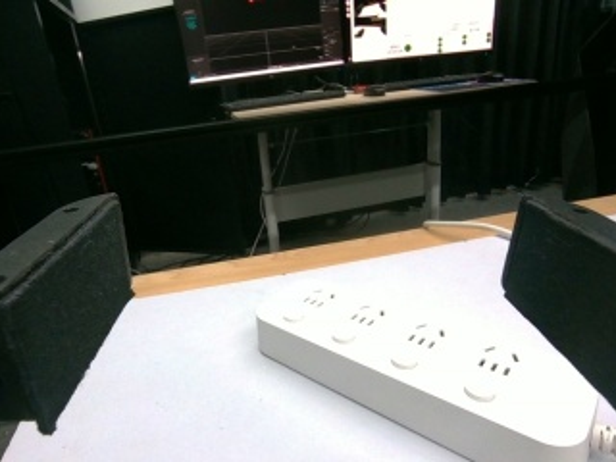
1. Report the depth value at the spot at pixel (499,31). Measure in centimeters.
Estimated at 247.5 cm.
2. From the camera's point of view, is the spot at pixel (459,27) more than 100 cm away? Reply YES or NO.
YES
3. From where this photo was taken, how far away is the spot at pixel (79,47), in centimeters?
Estimated at 178.4 cm.
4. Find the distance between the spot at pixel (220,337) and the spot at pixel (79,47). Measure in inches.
About 77.0 in, straight-line.
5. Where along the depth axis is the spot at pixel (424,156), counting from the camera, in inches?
That's 98.8 in.
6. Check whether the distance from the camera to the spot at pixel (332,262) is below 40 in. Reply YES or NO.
YES
